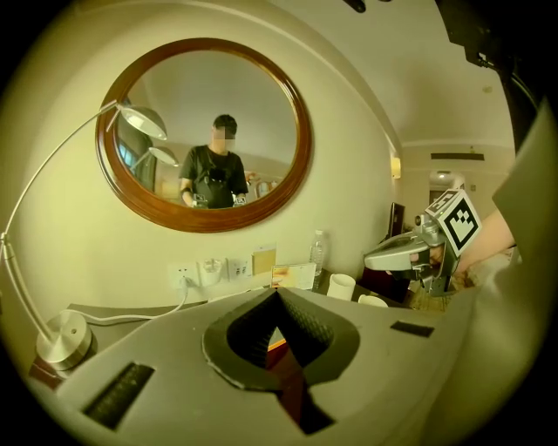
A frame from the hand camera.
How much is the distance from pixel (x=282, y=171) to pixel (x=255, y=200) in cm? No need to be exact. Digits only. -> 16
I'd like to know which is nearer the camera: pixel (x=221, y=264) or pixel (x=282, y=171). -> pixel (x=221, y=264)
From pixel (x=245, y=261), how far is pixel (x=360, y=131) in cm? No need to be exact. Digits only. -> 128
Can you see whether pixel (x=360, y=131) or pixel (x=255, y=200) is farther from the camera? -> pixel (x=360, y=131)
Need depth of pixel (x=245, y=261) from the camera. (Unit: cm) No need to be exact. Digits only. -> 45
